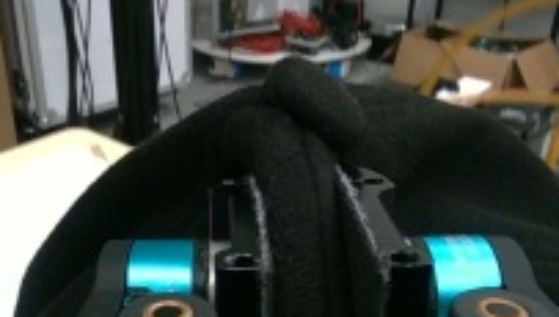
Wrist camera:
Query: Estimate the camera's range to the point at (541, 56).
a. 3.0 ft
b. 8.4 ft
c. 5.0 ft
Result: b
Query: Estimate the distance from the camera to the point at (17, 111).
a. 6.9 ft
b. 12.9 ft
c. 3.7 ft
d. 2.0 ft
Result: a
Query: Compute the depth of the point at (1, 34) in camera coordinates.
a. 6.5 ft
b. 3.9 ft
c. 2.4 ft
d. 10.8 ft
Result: a
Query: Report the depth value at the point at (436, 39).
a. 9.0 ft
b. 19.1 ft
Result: a
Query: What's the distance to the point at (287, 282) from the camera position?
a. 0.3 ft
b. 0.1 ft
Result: a
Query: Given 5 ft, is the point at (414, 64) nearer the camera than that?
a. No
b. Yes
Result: a
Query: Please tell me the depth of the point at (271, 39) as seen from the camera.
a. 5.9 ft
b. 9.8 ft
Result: b
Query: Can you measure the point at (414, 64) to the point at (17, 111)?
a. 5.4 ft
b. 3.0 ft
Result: a
